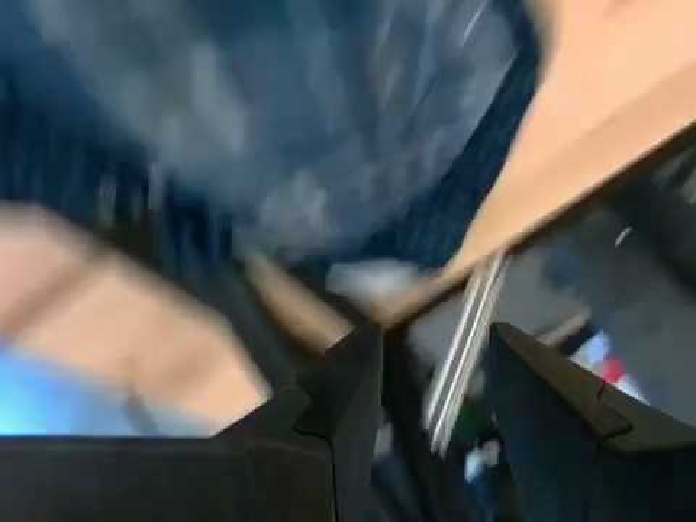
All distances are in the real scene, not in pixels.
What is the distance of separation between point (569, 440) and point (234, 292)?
0.208 m

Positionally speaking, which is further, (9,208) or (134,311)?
(134,311)

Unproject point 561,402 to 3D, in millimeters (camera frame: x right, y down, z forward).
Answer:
(31, 21, 66)

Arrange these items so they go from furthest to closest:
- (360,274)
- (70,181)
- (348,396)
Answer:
(360,274), (70,181), (348,396)

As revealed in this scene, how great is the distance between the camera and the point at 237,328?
24.5cm

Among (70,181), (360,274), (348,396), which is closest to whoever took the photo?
(348,396)

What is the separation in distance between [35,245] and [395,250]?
0.219 meters

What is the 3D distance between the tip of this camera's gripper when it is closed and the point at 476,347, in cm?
26.3

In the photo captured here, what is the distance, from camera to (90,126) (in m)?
0.251

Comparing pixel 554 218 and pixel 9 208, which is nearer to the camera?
pixel 9 208

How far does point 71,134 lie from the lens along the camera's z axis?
0.252 m

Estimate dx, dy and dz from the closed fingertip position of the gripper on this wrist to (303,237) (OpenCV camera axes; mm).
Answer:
(-49, -35, 194)

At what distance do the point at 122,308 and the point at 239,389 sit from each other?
127 millimetres

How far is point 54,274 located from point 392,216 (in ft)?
0.701

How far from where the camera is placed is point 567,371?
0.074 metres

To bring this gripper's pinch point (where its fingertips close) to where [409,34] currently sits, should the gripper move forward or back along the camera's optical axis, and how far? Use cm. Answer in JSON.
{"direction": "forward", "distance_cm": 12.5}

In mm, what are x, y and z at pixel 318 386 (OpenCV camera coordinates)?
(-4, 19, 73)

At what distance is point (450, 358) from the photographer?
1.163 ft

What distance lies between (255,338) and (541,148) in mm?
231

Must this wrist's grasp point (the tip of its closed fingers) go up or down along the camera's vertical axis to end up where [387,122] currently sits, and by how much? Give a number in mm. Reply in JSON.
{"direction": "up", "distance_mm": 97}

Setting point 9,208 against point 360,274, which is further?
point 360,274

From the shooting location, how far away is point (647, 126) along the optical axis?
324 mm

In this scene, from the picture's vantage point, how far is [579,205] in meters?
0.362

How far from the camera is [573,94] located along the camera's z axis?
11.66 inches

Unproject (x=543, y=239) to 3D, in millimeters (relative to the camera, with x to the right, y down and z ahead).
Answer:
(164, -18, 380)

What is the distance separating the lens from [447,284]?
39.1cm

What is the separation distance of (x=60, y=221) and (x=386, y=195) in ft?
0.610
